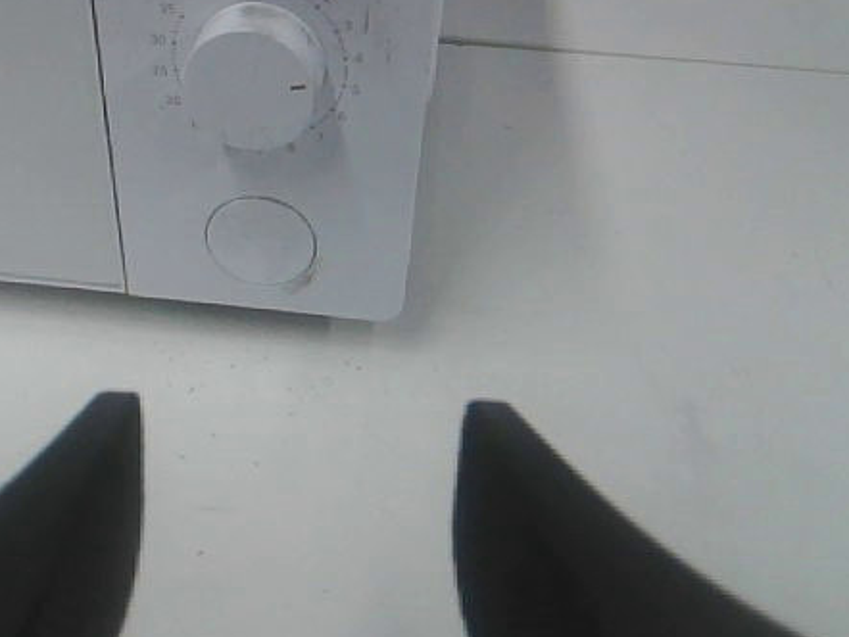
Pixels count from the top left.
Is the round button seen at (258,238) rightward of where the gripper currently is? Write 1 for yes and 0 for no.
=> 0
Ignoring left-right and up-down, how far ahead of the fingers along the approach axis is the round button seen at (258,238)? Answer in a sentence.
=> The forward offset of the round button seen at (258,238) from the gripper's fingertips along the gripper's axis is 17.3 cm.
